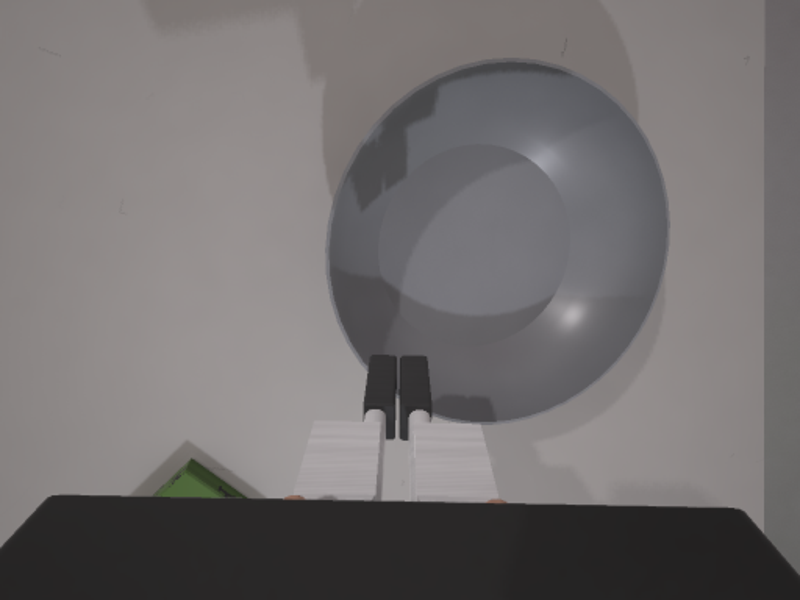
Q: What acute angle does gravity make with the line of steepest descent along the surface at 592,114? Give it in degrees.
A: 21
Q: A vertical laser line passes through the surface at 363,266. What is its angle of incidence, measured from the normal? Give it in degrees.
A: 43
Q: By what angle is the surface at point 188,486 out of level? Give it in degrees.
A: 1
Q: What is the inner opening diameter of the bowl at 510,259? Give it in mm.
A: 130
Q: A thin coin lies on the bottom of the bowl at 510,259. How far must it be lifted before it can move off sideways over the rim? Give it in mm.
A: 32
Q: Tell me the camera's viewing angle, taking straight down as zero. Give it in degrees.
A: 16
